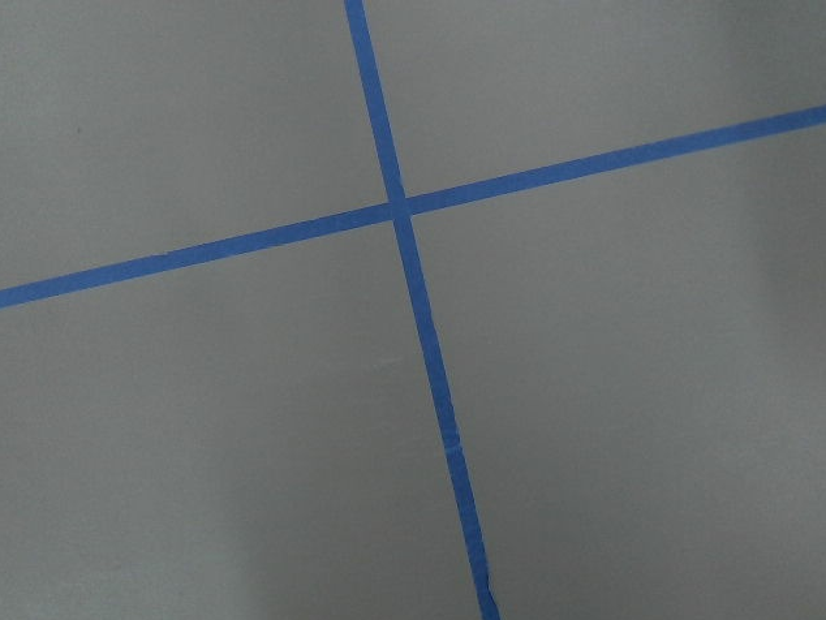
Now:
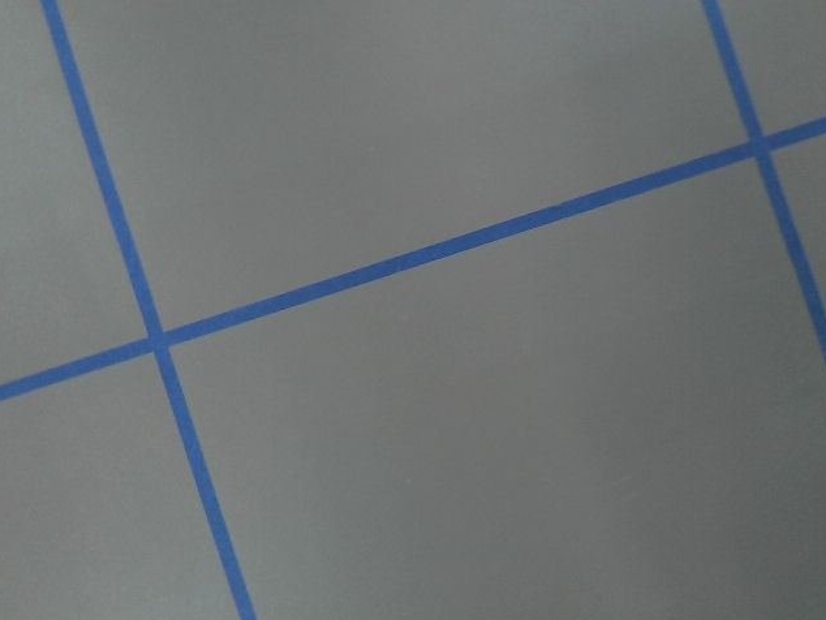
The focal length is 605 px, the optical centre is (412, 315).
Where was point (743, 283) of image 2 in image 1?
[370, 361]
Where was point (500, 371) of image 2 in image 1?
[91, 434]
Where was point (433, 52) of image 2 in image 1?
[47, 69]
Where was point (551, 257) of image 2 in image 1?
[158, 311]
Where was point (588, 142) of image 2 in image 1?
[210, 186]
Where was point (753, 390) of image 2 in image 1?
[371, 482]
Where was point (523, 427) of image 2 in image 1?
[110, 499]
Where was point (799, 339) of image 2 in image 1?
[427, 430]
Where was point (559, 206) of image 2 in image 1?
[172, 255]
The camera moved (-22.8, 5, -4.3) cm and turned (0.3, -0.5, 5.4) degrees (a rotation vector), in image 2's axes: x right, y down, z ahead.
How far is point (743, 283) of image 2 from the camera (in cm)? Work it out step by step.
Match in image 1: (370, 361)
Lens distortion: small
With the camera's turn undone = (370, 361) rotated by (-0.3, 0.5, -5.4) degrees = (380, 368)
Parallax in x = 380 - 743 = -363 px
Pixels from centre = 380 - 412 = -32 px
Depth = (focal length * move right - pixels from centre * move ahead) / parallax = (605 * (-22.8) - (-32) * (-4.3)) / (-363) = (-13794 - 137.6) / (-363) = -13931.6 / (-363) = 38.4 cm
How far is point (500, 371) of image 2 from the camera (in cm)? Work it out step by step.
Match in image 1: (91, 434)
Lens distortion: small
With the camera's turn undone = (91, 434) rotated by (-0.3, 0.5, -5.4) degrees = (110, 466)
Parallax in x = 110 - 500 = -390 px
Pixels from centre = 110 - 412 = -302 px
Depth = (focal length * move right - pixels from centre * move ahead) / parallax = (605 * (-22.8) - (-302) * (-4.3)) / (-390) = (-13794 - 1298.6) / (-390) = -15092.6 / (-390) = 38.7 cm
